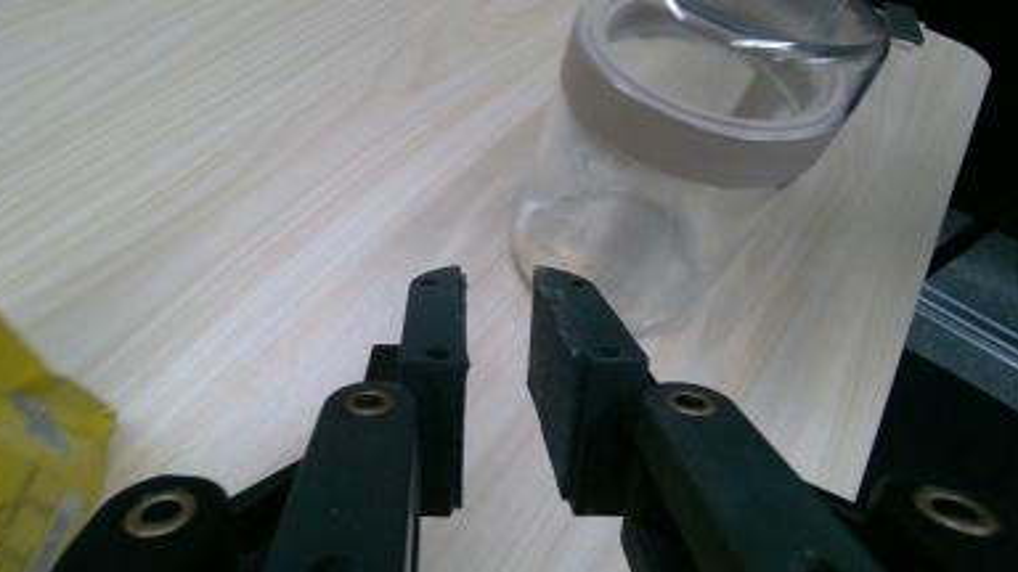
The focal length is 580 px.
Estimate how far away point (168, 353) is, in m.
0.194
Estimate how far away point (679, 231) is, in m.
0.192
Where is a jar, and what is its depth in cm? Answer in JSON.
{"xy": [714, 86], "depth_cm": 16.6}
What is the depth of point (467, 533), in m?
0.173
